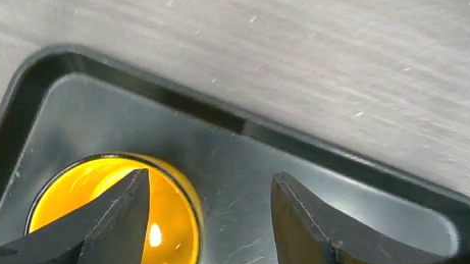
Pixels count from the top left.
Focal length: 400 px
* **closer to gripper tips (the yellow cup, the black tray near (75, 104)):** the yellow cup
